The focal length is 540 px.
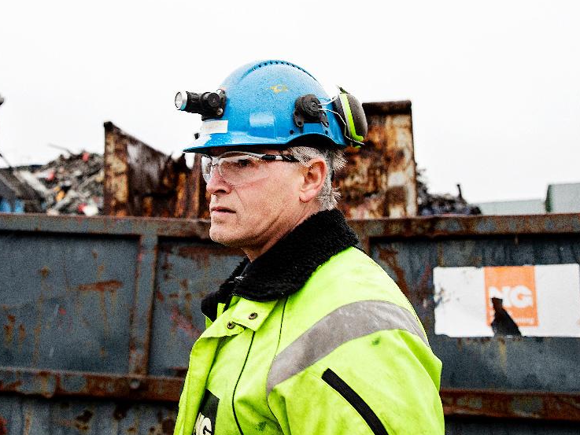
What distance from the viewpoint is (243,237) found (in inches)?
55.1

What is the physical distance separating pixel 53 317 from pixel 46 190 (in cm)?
1352

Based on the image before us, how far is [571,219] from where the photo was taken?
98.7 inches

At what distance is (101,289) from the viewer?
8.70 feet

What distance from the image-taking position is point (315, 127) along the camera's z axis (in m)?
1.44

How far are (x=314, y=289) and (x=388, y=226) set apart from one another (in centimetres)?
152

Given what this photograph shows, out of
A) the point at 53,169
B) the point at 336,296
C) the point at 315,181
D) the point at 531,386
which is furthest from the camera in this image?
the point at 53,169

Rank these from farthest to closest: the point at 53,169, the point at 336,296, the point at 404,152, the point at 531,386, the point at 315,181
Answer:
the point at 53,169 → the point at 404,152 → the point at 531,386 → the point at 315,181 → the point at 336,296

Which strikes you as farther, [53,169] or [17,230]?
[53,169]

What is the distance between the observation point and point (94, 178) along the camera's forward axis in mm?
15976

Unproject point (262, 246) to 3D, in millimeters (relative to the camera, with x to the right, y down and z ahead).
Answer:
(-76, 77, 1464)

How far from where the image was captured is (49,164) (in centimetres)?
1814

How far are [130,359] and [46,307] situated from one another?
50cm

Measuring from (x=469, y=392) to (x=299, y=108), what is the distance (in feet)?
5.53

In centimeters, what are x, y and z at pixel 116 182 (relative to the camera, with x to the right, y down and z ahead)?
(-109, -22, 333)

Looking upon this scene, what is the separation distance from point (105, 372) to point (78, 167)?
16191 millimetres

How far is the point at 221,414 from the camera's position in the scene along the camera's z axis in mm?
1149

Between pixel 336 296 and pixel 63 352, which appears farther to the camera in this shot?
pixel 63 352

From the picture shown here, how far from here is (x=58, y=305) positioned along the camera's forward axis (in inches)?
104

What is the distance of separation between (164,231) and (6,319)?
2.95ft

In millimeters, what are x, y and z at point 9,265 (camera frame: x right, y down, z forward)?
(-1416, 243, 2655)

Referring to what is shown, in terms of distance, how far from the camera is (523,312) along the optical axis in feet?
8.31

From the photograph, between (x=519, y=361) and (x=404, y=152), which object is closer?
(x=519, y=361)
